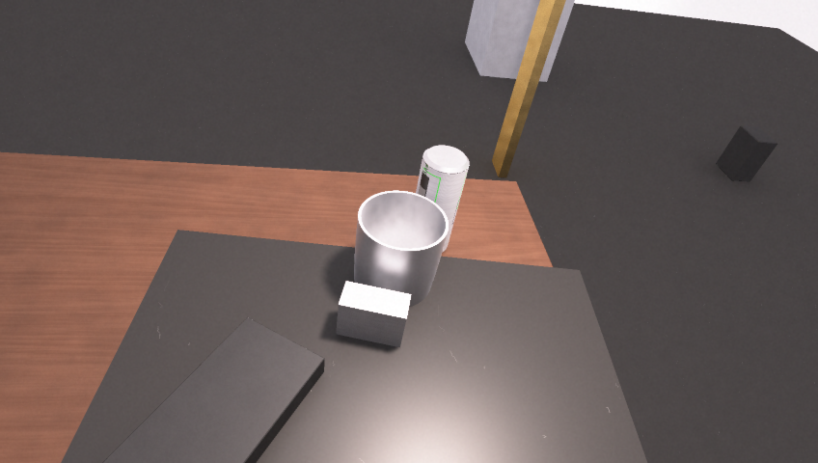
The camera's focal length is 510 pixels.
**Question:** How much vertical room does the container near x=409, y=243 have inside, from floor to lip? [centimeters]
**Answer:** 9.1

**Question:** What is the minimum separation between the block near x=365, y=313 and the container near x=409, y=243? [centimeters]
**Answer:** 1.4

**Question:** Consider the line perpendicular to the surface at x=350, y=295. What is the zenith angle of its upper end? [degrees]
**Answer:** 0

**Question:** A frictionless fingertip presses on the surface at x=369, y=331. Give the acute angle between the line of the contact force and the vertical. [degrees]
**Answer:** 90

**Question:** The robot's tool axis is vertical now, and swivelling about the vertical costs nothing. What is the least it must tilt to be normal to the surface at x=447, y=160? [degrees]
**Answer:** 0

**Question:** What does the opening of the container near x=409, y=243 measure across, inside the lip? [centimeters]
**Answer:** 9.1

